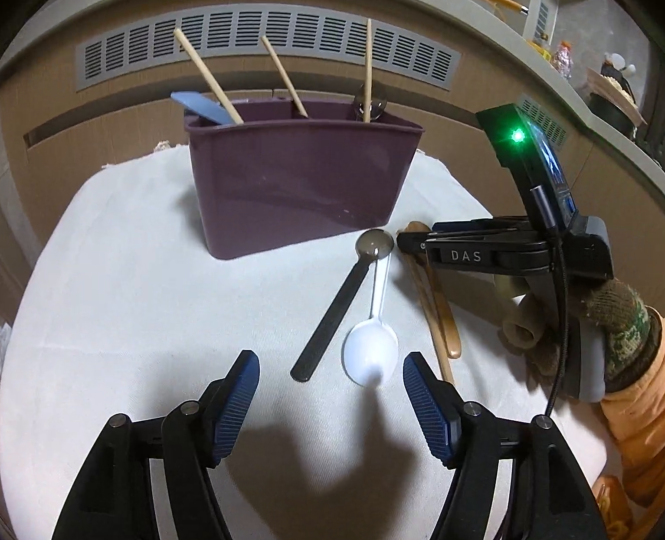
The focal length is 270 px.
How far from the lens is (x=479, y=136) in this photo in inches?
17.12

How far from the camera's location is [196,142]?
12.6cm

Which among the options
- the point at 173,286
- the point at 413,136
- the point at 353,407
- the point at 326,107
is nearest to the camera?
the point at 353,407

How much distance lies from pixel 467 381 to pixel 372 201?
165 millimetres

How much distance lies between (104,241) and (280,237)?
175 millimetres

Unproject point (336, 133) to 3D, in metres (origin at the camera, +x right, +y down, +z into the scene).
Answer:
(0.003, -0.091, 0.161)

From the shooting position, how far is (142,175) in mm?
263

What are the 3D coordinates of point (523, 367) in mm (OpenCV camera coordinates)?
(161, 79, 170)

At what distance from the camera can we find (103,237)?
0.608ft

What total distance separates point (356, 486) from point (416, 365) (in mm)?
76

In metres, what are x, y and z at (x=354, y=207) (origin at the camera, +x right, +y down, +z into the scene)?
(0.019, -0.054, 0.223)

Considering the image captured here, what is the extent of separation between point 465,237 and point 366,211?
4.03 inches

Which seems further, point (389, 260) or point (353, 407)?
point (389, 260)

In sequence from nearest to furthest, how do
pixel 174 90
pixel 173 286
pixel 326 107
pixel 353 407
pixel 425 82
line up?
pixel 353 407
pixel 173 286
pixel 326 107
pixel 174 90
pixel 425 82

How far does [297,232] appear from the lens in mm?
212

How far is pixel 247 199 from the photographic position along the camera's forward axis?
16.8 centimetres

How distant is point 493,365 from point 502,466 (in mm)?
79

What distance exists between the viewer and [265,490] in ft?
0.31

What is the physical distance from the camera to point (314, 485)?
0.10 meters

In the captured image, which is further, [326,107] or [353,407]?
[326,107]

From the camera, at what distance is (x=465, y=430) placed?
0.06 meters

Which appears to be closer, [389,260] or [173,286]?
[173,286]

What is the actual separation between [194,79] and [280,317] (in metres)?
0.34
